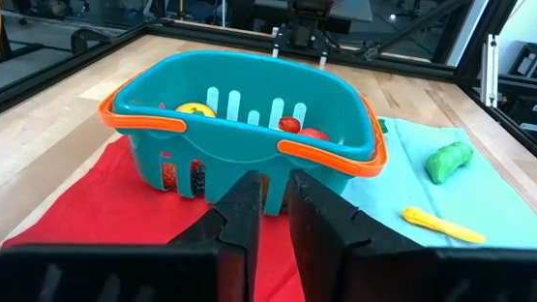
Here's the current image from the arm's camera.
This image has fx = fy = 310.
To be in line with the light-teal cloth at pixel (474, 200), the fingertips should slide 24.2 cm right.
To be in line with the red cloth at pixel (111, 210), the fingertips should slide 12.9 cm left.
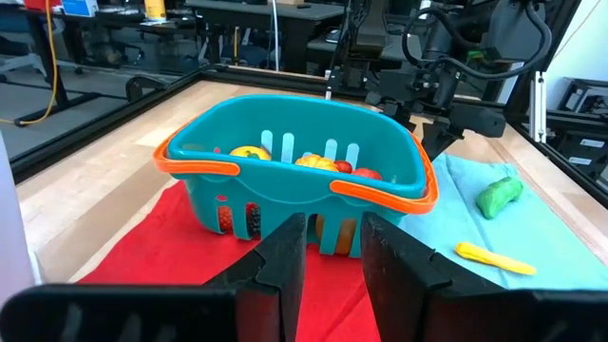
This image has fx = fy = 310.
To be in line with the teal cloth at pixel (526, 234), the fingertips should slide 23.9 cm right.
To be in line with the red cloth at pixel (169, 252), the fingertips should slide 13.4 cm left.
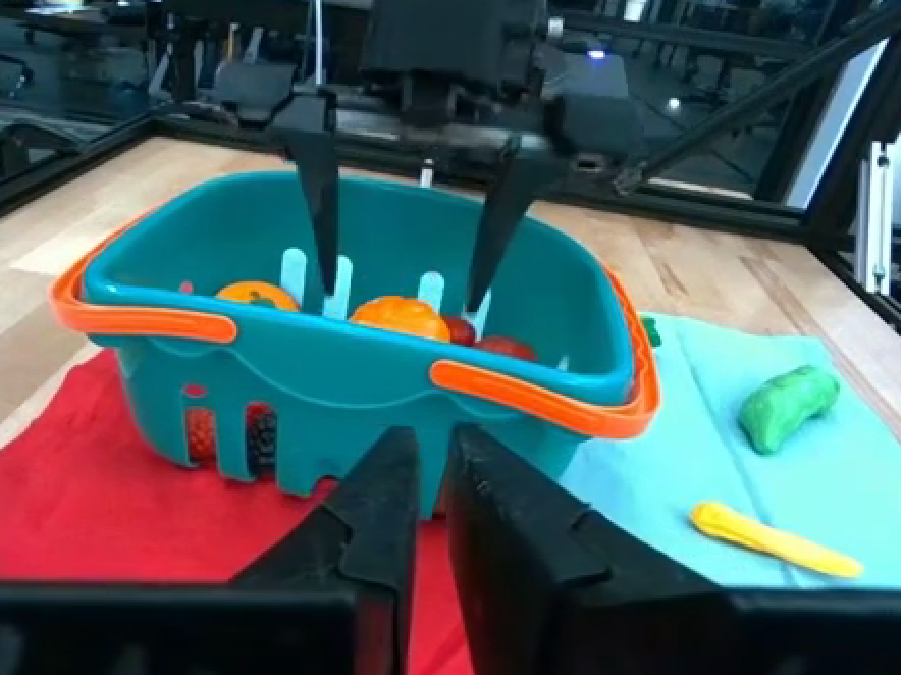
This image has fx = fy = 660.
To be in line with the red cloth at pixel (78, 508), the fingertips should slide 13.3 cm left.
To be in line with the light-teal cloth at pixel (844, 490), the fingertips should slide 23.9 cm right.
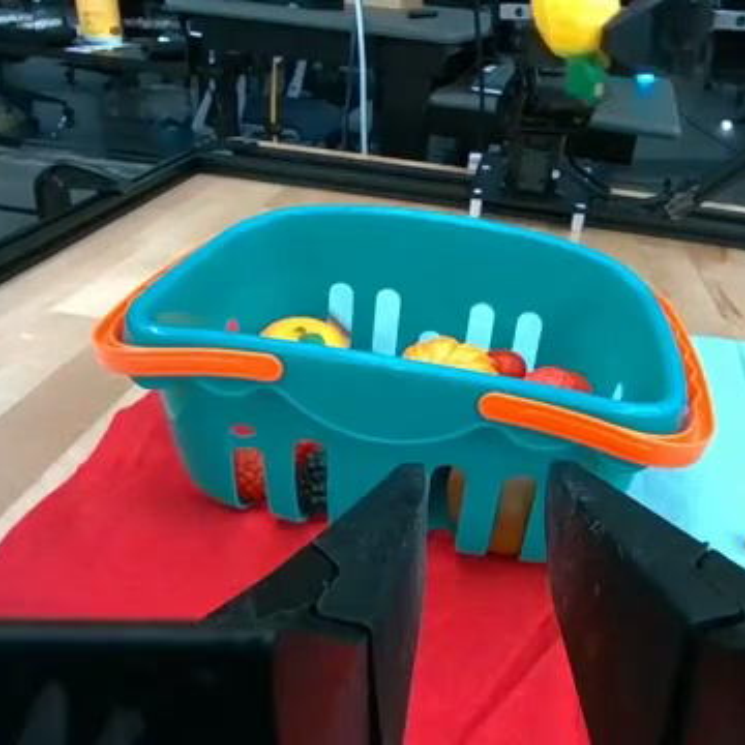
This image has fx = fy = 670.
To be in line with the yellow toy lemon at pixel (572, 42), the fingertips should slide 6.8 cm right.
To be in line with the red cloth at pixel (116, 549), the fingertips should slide 13.8 cm left.
